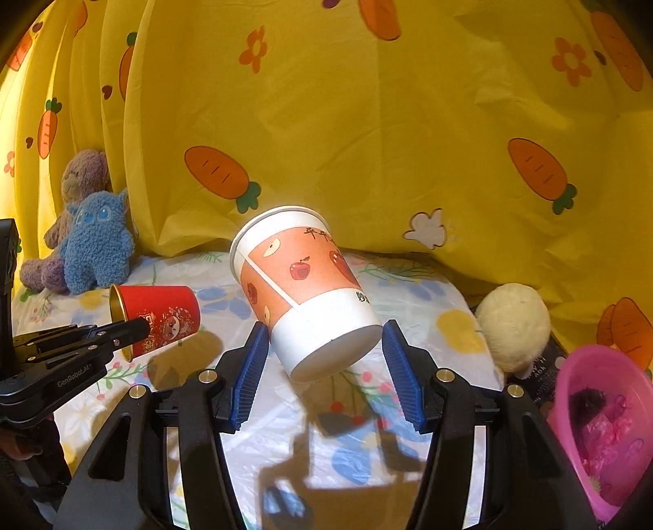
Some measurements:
### Find the depth of the point at <517, 304>. Reply in plain English.
The estimated depth of the point at <517, 304> from the camera is 11.3 inches.

### I'm trying to figure out if the point at <410, 184> or the point at <367, 115> is closer to the camera. Which? Reply in plain English.
Between the point at <367, 115> and the point at <410, 184>, the nearer to the camera turns out to be the point at <367, 115>.

### Find the distance between the point at <342, 385> and the camera. Reply in plain English.
In camera coordinates, the point at <342, 385> has a depth of 9.3 inches.

### Where along the depth axis is the point at <335, 286>, counting from the camera? Reply in plain English.
The range from the camera to the point at <335, 286> is 4.5 inches.

